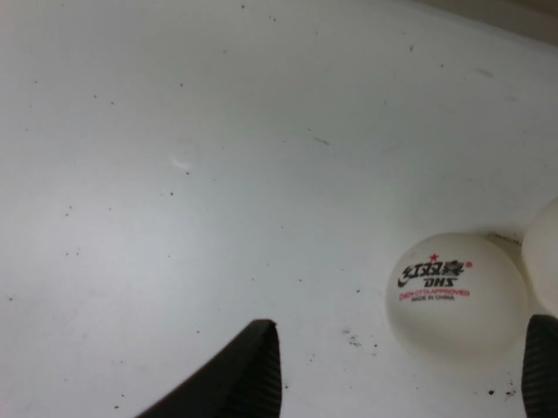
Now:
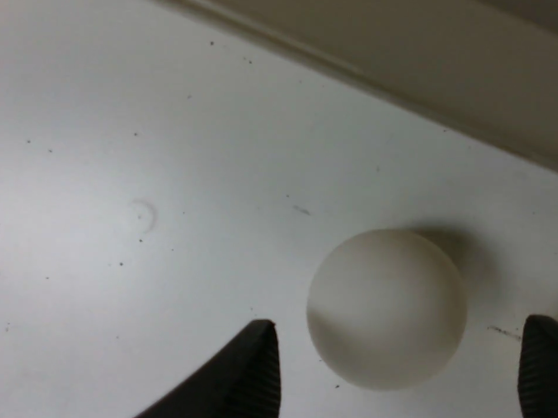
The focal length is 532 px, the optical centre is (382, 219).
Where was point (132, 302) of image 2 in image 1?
[180, 225]
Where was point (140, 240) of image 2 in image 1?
[186, 172]
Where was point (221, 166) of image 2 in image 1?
[251, 106]
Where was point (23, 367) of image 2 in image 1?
[90, 285]
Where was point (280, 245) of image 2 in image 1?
[303, 171]
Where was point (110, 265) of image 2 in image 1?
[162, 195]
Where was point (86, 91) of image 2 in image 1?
[138, 51]
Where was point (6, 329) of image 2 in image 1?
[76, 253]
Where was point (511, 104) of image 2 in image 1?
[497, 37]
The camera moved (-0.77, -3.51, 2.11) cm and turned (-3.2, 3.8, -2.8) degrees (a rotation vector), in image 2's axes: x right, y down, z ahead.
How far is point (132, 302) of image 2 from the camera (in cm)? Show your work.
Match in image 1: (180, 225)
Lens distortion: small
Corrected for the turn = (180, 225) rotated by (3.2, -3.8, 2.8) degrees = (139, 184)
Shift in y = 184 - 302 = -118 px
Pixels from centre = 184 - 219 = -35 px
Depth = (focal length * move down - pixels from centre * move ahead) / shift = (532 * (-3.51) - (-35) * 2.11) / (-118) = (-1867.32 - (-73.85)) / (-118) = -1793.47 / (-118) = 15.2 cm
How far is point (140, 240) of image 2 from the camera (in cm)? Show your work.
Match in image 1: (186, 172)
Lens distortion: small
Corrected for the turn = (186, 172) rotated by (3.2, -3.8, 2.8) degrees = (147, 129)
Shift in y = 129 - 240 = -111 px
Pixels from centre = 129 - 219 = -90 px
Depth = (focal length * move down - pixels from centre * move ahead) / shift = (532 * (-3.51) - (-90) * 2.11) / (-111) = (-1867.32 - (-189.9)) / (-111) = -1677.42 / (-111) = 15.1 cm
